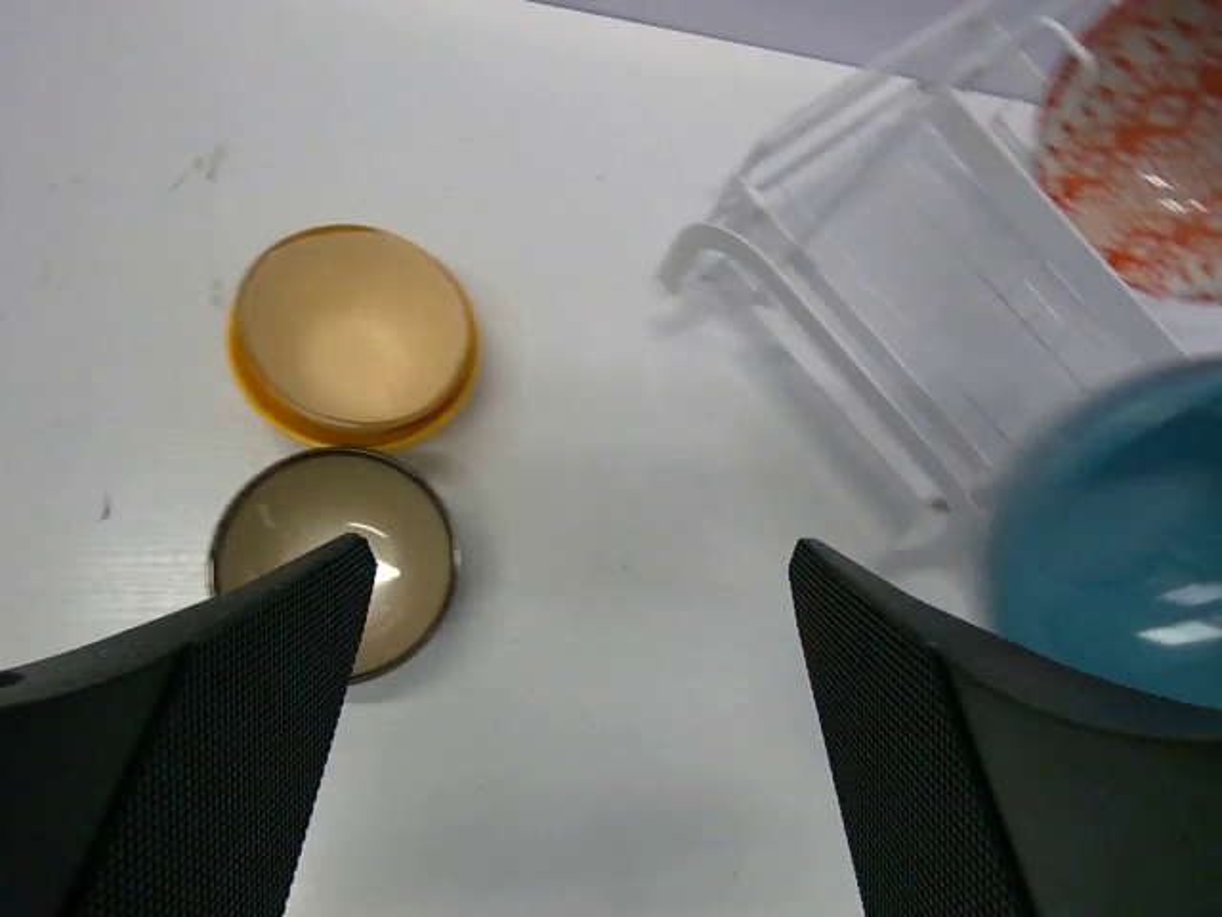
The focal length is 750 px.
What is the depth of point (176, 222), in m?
0.432
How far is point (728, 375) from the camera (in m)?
0.499
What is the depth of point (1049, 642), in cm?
20.1
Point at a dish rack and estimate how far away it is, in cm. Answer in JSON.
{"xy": [884, 228], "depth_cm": 53.8}
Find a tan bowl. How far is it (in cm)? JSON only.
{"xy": [354, 333], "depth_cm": 41.9}
